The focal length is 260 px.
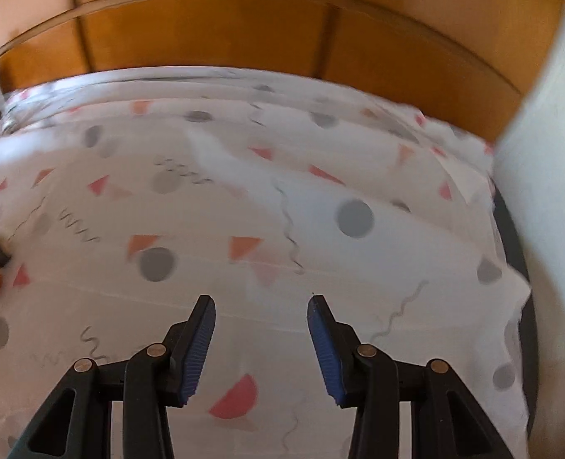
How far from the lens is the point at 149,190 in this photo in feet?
0.71

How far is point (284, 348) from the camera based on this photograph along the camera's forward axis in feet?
0.55

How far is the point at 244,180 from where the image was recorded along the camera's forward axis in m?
0.23

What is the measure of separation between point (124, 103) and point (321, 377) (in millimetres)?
338

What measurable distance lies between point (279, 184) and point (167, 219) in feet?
0.33

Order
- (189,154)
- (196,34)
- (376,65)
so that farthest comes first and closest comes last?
(376,65)
(196,34)
(189,154)

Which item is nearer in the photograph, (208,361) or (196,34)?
(208,361)

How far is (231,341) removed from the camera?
0.16 meters

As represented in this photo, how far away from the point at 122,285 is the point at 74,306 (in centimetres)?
5.0

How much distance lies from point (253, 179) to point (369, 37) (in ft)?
0.88

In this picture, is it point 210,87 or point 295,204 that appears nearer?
point 295,204

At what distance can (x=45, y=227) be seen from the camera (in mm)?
174

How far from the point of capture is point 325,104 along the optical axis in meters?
0.32

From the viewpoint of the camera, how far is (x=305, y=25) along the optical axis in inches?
10.18

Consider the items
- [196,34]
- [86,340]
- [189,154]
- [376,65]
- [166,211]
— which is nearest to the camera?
[86,340]

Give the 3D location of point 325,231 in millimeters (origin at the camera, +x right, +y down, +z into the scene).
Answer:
(36, 1, 211)

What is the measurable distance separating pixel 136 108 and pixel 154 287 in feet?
0.68

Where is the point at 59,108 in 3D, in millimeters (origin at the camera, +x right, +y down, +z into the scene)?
(-356, -203, 258)

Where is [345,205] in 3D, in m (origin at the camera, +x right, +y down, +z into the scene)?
(0.051, -0.020, 0.201)

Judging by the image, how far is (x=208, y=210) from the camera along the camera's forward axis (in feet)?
0.71

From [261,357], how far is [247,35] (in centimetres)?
37.5

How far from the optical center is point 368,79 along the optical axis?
318 millimetres

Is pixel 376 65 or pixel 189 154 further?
pixel 376 65
